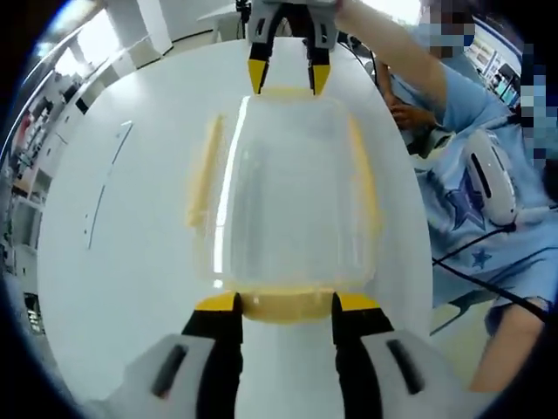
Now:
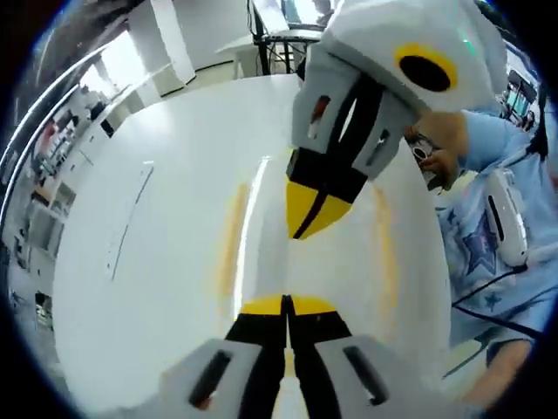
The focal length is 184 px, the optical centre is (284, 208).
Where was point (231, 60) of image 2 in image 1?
[210, 29]
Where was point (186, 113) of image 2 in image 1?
[161, 77]
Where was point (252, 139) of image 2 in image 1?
[225, 92]
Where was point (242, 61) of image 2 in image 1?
[222, 30]
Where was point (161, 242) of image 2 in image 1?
[135, 196]
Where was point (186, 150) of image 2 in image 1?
[160, 108]
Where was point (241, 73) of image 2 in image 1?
[219, 40]
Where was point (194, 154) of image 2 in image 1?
[169, 110]
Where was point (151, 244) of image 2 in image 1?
[125, 201]
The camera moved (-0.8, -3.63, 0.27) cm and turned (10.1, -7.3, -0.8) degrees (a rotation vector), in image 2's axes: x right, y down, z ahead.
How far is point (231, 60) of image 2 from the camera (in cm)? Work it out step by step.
In image 1: (210, 29)
Lens distortion: too large to triangulate
Depth ≈ 340.3 cm
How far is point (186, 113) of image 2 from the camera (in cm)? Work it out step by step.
In image 1: (161, 77)
Lens distortion: too large to triangulate
Depth ≈ 47.4 cm
